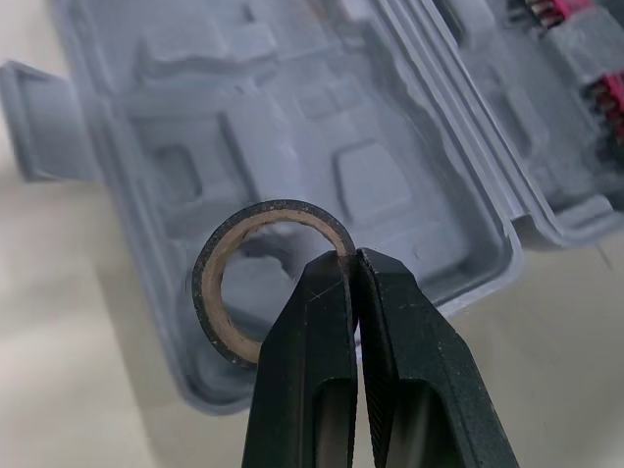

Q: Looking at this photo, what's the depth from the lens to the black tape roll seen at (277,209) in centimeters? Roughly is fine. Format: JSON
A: {"result_cm": 10}
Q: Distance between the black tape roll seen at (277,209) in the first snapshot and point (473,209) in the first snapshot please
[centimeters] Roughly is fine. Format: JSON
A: {"result_cm": 8}
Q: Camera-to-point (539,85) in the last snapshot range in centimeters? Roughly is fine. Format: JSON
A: {"result_cm": 17}
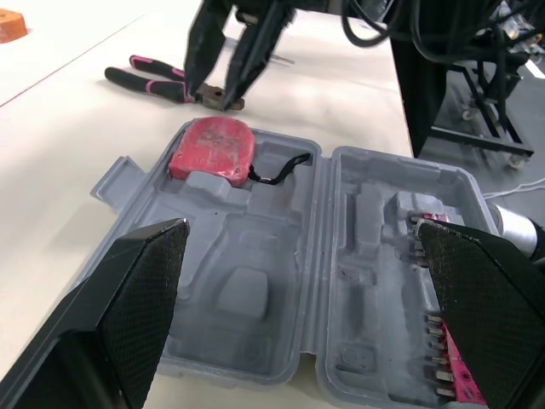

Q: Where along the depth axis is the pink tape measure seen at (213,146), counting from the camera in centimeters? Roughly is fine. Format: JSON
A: {"result_cm": 26}
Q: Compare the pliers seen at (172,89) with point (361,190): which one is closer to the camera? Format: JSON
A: {"result": "point (361,190)"}
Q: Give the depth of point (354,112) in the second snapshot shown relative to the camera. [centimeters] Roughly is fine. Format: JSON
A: {"result_cm": 38}
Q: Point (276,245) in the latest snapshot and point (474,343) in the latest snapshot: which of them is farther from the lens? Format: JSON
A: {"result": "point (276,245) in the latest snapshot"}
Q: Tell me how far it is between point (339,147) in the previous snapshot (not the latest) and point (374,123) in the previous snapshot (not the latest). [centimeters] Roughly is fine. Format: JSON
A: {"result_cm": 2}
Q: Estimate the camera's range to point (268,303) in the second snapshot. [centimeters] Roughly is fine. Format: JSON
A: {"result_cm": 19}
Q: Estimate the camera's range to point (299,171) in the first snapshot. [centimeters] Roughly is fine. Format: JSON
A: {"result_cm": 15}
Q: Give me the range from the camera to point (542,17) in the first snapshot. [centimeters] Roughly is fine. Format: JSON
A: {"result_cm": 17}
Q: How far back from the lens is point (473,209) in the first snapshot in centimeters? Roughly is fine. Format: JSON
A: {"result_cm": 14}
